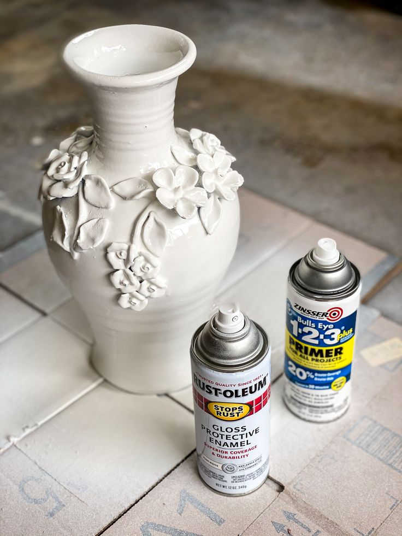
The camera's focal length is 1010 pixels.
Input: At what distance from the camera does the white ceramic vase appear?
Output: Approx. 88.9 cm.
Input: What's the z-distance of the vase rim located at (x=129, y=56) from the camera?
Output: Approx. 92.4 cm.
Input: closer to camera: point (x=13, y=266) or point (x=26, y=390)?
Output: Point (x=26, y=390).
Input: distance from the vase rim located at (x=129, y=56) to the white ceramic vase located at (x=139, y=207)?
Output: Approx. 14.6 cm.
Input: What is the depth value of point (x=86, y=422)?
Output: Approx. 99.9 cm.
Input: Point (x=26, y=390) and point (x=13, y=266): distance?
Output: Approx. 22.6 cm.
